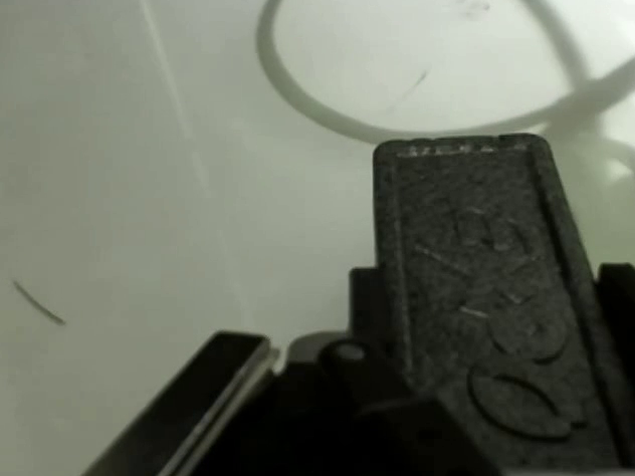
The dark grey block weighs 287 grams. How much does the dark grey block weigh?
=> 287 grams
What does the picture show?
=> A dark grey block with raised markings sits among black gripper parts above a pale, shiny surface with a curved dark band across it.
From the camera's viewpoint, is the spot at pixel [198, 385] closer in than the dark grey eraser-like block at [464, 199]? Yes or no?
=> Yes
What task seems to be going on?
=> A gripper seems to be handling a dark grey block over a pale surface.
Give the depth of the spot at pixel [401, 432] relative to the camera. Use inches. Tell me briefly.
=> 3.7 in.
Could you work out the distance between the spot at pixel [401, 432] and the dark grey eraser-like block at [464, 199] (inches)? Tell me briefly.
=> roughly 3.3 in
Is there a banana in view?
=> No, there is no banana in view.
